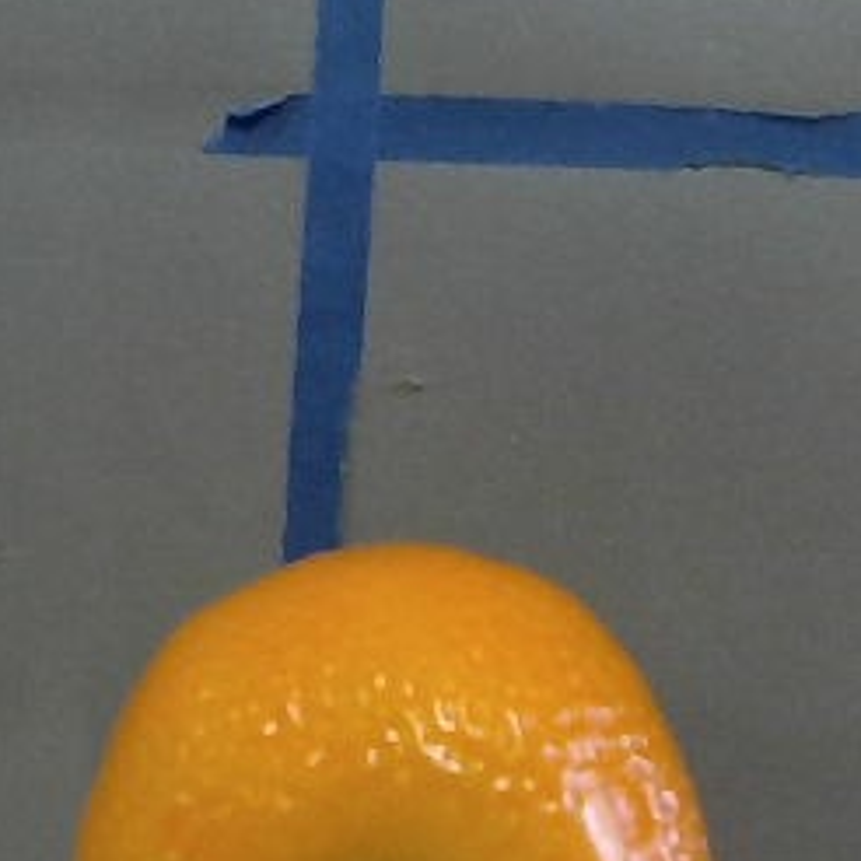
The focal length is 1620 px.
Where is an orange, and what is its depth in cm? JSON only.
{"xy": [397, 813], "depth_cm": 16.8}
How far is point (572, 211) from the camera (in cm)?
23.3
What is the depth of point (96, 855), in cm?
18.0
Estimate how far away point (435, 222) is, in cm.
23.4
